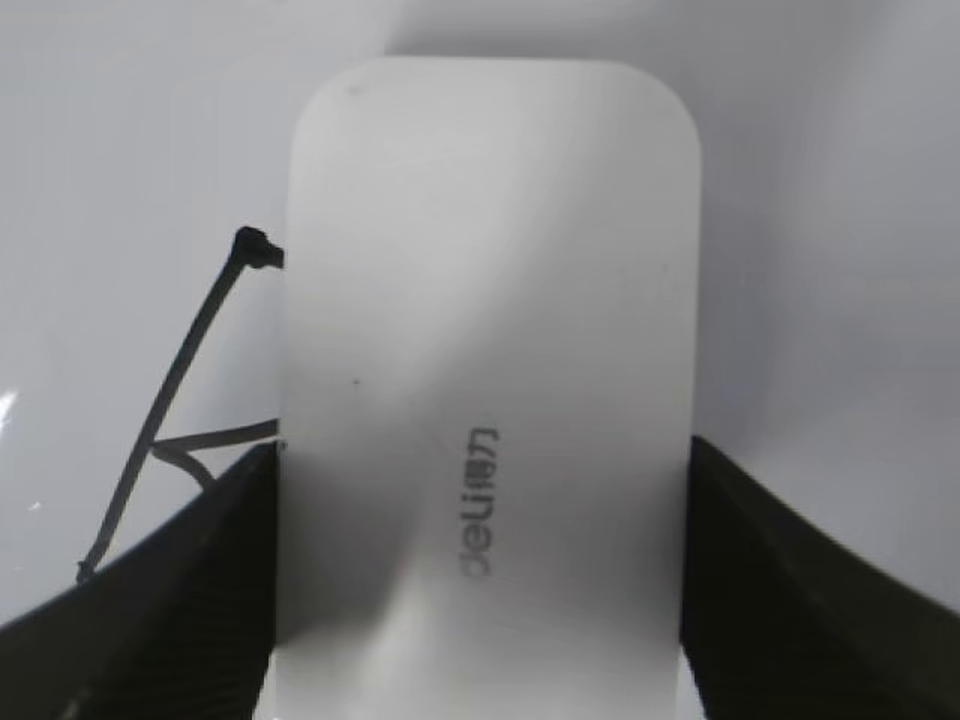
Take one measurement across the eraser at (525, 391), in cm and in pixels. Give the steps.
Real span ~ 5.9 cm
Opposite edges: (287, 386), (692, 395)
Span in the image = sqrt((692 - 287)**2 + (395 - 386)**2) = 405 px
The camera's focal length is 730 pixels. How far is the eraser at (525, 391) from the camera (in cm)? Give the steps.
Depth = focal length * real span / span in the image = 730 * 5.9 / 405 = 10.6 cm
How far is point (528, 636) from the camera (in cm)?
10.8
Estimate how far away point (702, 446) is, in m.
0.111
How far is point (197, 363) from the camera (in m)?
0.146
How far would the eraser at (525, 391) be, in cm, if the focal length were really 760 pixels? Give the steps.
Depth = focal length * real span / span in the image = 760 * 5.9 / 405 = 11.1 cm
